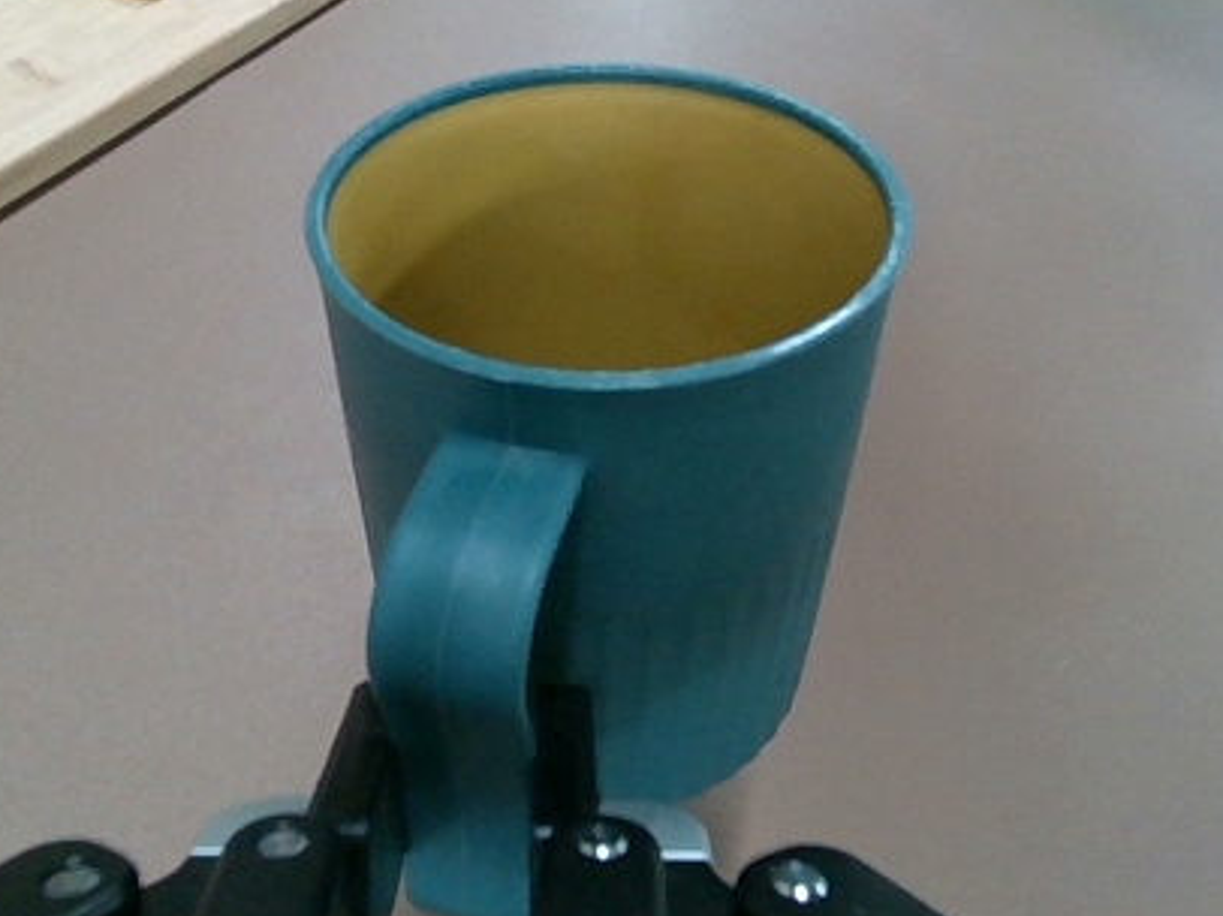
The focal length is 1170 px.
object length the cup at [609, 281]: 11.3 centimeters
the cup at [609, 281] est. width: 6.6 centimeters
